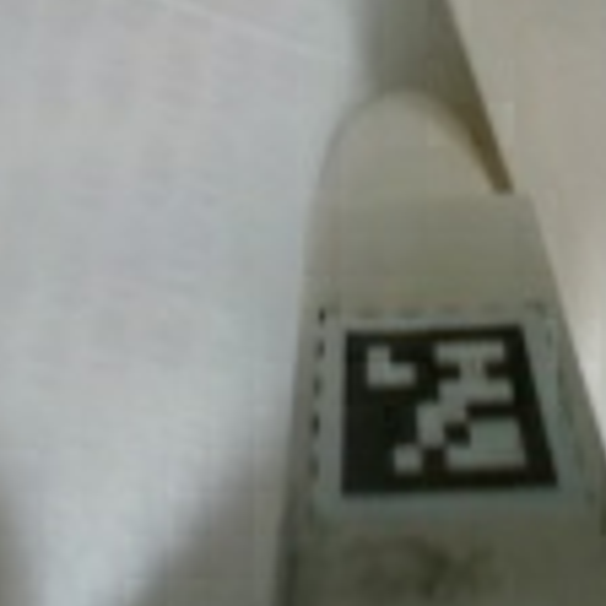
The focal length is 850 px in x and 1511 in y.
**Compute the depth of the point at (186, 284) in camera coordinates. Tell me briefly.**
15.1 centimetres or so.

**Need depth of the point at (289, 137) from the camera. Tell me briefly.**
14.5 centimetres, roughly.

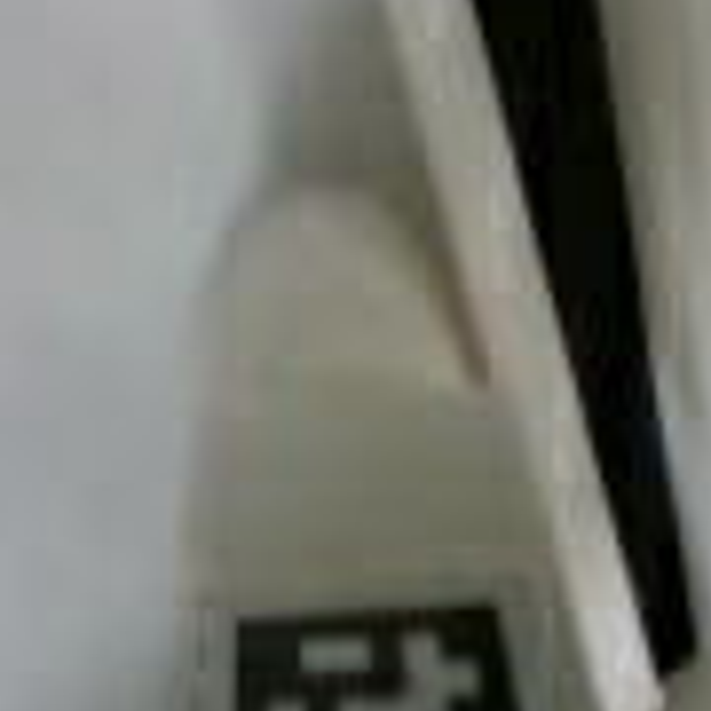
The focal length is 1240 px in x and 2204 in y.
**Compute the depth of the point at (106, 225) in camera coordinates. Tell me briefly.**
14.3 centimetres or so.

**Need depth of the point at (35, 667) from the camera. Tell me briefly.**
15.4 centimetres, roughly.

